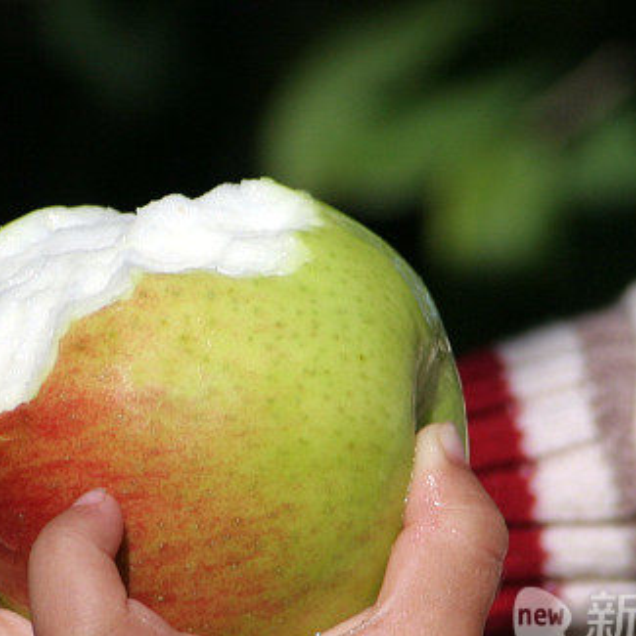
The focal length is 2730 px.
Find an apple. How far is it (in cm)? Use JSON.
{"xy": [192, 400], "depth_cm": 39.2}
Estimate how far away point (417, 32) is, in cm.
69.7
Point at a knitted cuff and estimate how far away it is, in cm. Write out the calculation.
Position in the image: (566, 458)
Edge pixels: (546, 329), (590, 588)
Size in the image = √((590 - 546)² + (588 - 329)²) = 263 px
True size ≈ 5.2 cm
Depth = focal length · true size / size in the image = 2730 · 5.2 / 263 = 54.0 cm
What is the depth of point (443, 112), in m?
0.70
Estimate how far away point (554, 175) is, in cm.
71.0
